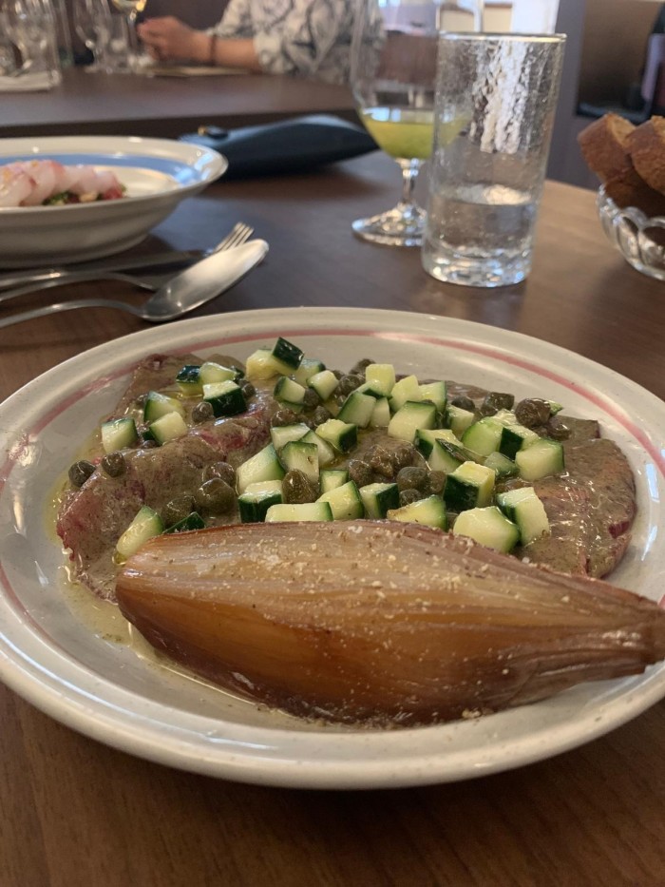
Input: Tell me: the glassware in background near (489,155) or the blue object on table near (285,144), which is nearer the camera?
(A) the glassware in background
(B) the blue object on table
Output: A
Input: Tell me: pixel (493,165) or pixel (143,168), which is nearer the camera?
(A) pixel (143,168)
(B) pixel (493,165)
Output: B
Input: Tell me: the bread slice near (607,147) or pixel (472,685), which is nearer the camera?
(A) the bread slice near (607,147)
(B) pixel (472,685)
Output: B
Input: Is pixel (472,86) less than 300 mm away from where the picture was taken?
(A) No
(B) Yes
Output: A
Input: how far is the blue object on table near (285,144) from the glassware in background near (489,155) in real life
(A) 415 mm
(B) 251 mm
Output: B
